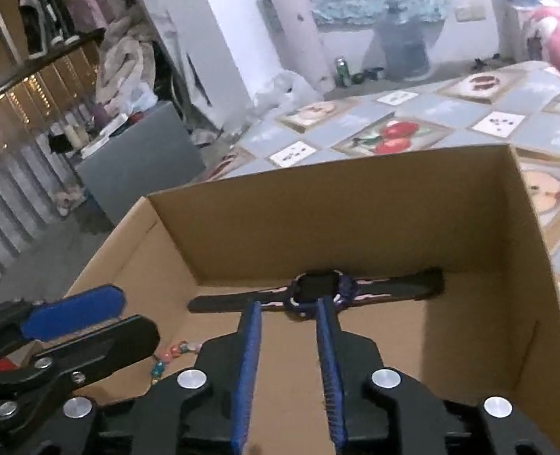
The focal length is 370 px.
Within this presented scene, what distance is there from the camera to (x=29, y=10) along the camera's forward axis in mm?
1646

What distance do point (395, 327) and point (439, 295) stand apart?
0.134ft

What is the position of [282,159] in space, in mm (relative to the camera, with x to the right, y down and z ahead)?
(4, -96, 510)

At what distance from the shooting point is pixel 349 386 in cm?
7.7

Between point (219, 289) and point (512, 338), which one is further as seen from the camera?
point (219, 289)

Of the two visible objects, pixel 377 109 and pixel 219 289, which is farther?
pixel 377 109

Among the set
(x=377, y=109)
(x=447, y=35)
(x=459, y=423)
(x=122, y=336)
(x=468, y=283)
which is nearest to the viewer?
(x=459, y=423)

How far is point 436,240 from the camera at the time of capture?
0.796ft

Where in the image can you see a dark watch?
(319,288)

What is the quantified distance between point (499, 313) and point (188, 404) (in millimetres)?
223

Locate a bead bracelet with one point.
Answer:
[170, 356]

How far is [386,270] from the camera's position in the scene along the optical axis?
10.95 inches

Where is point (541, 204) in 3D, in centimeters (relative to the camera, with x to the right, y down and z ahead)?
(22.9, -1.9, 26.0)

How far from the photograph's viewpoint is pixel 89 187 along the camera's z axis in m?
1.439

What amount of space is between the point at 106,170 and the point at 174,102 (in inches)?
27.04

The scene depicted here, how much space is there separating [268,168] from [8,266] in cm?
238.0

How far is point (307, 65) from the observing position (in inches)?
76.43

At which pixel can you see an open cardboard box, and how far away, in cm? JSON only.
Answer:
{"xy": [540, 246], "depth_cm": 12.6}

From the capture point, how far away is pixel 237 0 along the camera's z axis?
5.640 feet

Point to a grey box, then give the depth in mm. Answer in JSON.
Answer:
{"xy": [140, 169], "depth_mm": 1553}

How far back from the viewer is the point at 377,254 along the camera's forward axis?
0.887 ft
